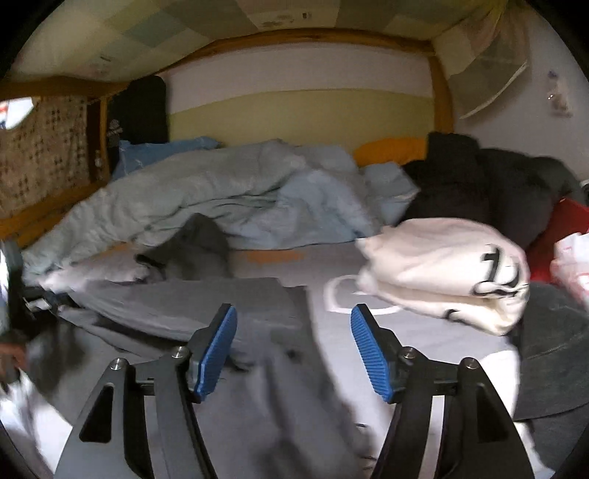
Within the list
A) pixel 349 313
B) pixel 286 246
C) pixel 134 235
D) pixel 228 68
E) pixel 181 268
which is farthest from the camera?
pixel 228 68

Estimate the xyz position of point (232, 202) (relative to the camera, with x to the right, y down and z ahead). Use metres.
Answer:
(-0.207, -0.153, 0.733)

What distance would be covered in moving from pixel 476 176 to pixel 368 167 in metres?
0.473

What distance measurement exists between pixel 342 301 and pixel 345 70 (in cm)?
110.2

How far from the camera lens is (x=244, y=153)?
87.4 centimetres

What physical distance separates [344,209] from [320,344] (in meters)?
0.385

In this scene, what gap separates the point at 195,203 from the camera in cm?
70.8

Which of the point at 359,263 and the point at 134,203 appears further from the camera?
the point at 134,203

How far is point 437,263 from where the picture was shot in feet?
0.869

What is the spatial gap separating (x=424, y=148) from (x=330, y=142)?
0.451 meters

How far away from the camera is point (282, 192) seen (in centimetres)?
69.8

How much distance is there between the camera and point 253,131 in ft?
3.300

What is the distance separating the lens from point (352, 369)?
0.735 feet

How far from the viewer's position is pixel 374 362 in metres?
0.079

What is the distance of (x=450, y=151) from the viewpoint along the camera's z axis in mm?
447

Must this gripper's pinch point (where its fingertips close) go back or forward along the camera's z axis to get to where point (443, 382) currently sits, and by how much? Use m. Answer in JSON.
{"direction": "back", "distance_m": 0.072}

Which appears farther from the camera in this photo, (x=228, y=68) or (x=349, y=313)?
(x=228, y=68)

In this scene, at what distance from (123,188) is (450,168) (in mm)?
1122

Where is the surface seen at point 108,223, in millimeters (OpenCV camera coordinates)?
(-694, -92, 634)

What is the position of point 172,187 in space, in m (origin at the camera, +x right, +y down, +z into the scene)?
(-0.429, -0.215, 0.696)

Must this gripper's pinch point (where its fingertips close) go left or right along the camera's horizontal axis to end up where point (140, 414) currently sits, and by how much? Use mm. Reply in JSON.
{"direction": "left", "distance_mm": 57}

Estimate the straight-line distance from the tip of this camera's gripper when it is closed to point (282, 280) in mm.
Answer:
296

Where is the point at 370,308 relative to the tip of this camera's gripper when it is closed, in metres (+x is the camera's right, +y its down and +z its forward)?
(0.115, 0.055, 0.195)

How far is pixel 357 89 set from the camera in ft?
2.912

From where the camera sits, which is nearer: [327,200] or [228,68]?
[327,200]

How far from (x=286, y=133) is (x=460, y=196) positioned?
0.854 m

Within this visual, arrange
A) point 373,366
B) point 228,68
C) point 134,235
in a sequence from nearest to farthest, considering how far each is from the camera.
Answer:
1. point 373,366
2. point 134,235
3. point 228,68
